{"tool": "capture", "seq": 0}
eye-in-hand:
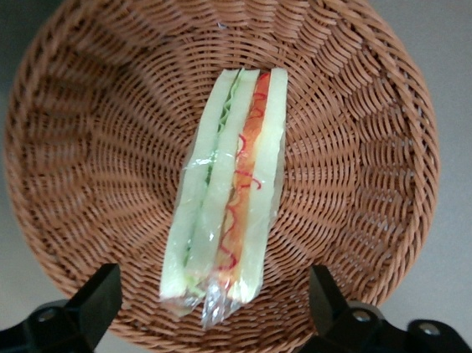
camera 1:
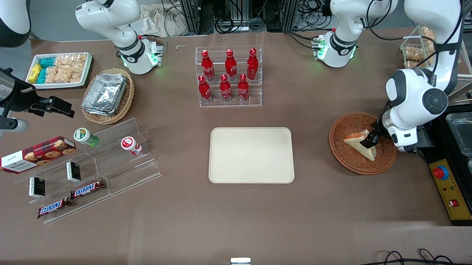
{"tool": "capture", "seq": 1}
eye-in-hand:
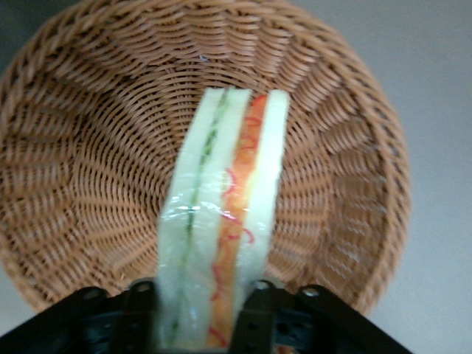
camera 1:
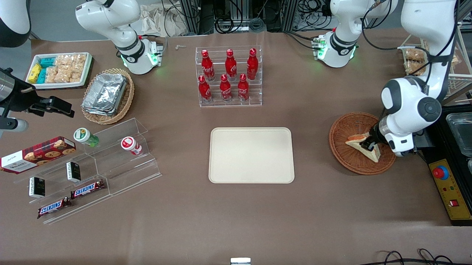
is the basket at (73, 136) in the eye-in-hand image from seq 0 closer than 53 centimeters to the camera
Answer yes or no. Yes.
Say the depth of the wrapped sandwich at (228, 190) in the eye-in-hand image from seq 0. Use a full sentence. From the lens, the wrapped sandwich at (228, 190) in the eye-in-hand image from seq 0 is about 17.0 centimeters away.
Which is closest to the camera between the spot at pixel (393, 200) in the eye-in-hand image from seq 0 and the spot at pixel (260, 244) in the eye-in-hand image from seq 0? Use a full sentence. When the spot at pixel (393, 200) in the eye-in-hand image from seq 0 and the spot at pixel (260, 244) in the eye-in-hand image from seq 0 are compared by distance to the camera, the closer is the spot at pixel (260, 244) in the eye-in-hand image from seq 0.
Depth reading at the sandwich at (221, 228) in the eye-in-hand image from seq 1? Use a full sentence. From the look of it, the sandwich at (221, 228) in the eye-in-hand image from seq 1 is 12.0 centimeters from the camera.
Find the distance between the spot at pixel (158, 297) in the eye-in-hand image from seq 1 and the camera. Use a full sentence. The camera sees the spot at pixel (158, 297) in the eye-in-hand image from seq 1 at a depth of 11.8 centimeters.
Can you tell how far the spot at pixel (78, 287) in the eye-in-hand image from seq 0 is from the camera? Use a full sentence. The spot at pixel (78, 287) in the eye-in-hand image from seq 0 sits 25.7 centimeters from the camera.
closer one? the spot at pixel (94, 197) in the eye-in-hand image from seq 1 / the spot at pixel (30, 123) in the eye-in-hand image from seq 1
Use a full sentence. Out of the spot at pixel (94, 197) in the eye-in-hand image from seq 1 and the spot at pixel (30, 123) in the eye-in-hand image from seq 1, closest to the camera is the spot at pixel (30, 123) in the eye-in-hand image from seq 1.
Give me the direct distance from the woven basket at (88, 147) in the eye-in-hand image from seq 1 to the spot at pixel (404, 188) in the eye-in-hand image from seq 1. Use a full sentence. The actual distance between the woven basket at (88, 147) in the eye-in-hand image from seq 1 and the spot at pixel (404, 188) in the eye-in-hand image from seq 1 is close to 23.4 centimeters.
